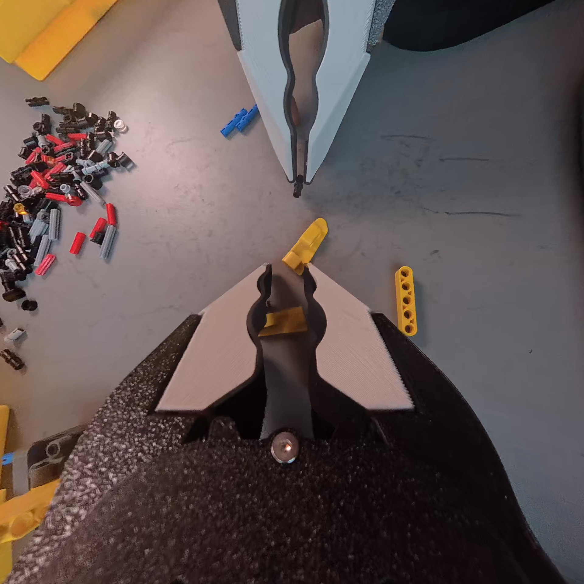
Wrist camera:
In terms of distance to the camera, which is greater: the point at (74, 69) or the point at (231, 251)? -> the point at (74, 69)
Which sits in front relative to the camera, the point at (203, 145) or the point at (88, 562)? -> the point at (88, 562)
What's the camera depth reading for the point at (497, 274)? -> 0.144 m
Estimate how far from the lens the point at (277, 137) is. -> 0.139 m
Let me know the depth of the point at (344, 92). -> 0.123 m
